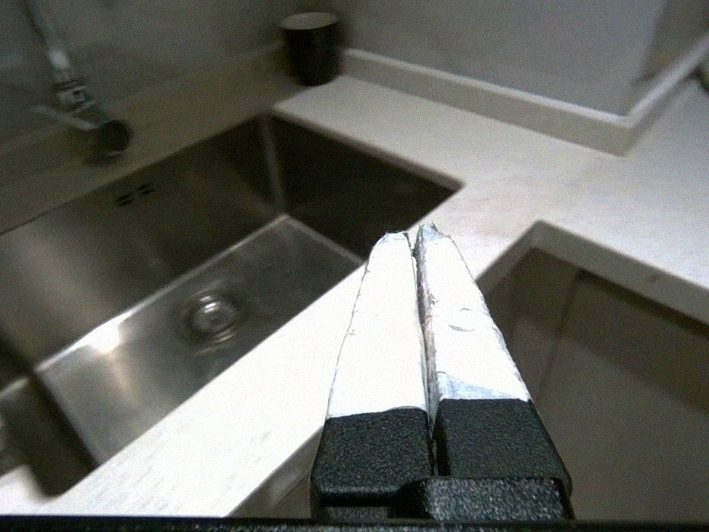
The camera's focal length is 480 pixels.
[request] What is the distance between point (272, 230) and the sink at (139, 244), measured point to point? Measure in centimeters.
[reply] Straight line: 23.8 centimetres.
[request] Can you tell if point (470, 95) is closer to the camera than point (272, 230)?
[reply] yes
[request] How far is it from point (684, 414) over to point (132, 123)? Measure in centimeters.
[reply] roughly 82.3 centimetres
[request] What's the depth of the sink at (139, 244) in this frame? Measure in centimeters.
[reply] 72.1 centimetres or so.
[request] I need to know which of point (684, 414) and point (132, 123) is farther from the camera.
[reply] point (132, 123)
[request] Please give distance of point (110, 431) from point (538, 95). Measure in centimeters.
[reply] Roughly 70.2 centimetres.
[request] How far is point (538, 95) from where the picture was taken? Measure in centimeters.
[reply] Depth: 63.6 centimetres.
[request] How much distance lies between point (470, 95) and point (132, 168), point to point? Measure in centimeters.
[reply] approx 48.7 centimetres
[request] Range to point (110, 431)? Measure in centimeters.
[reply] It's 60.2 centimetres away.
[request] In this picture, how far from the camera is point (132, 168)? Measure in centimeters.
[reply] 67.1 centimetres from the camera.
